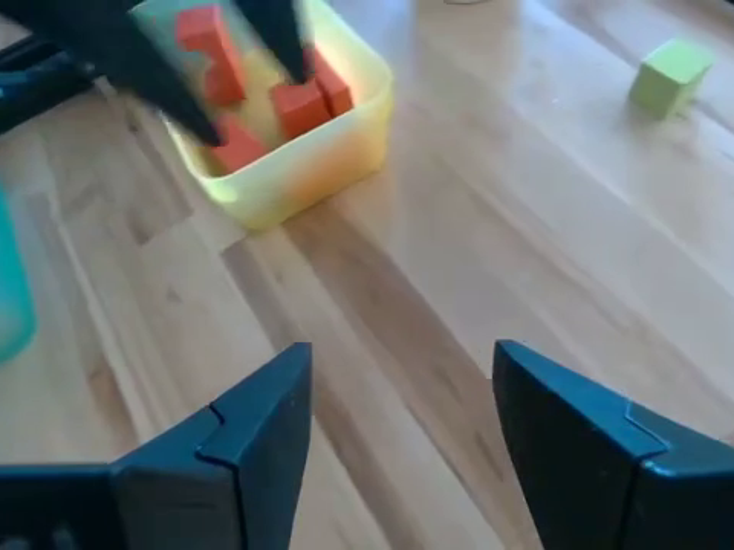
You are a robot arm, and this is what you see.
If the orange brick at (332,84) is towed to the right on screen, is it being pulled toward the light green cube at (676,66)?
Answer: yes
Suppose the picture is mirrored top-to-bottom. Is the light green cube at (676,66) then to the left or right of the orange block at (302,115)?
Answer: right
